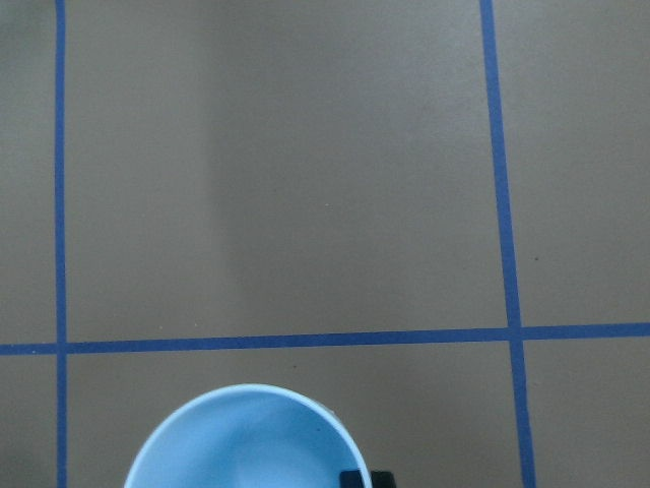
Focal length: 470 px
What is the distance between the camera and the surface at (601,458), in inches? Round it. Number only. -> 14
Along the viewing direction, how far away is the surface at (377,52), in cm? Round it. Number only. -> 40
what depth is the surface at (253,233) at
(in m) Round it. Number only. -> 0.40
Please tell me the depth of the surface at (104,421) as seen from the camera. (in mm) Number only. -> 412
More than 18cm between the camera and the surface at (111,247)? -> Yes
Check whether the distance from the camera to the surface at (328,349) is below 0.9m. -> Yes
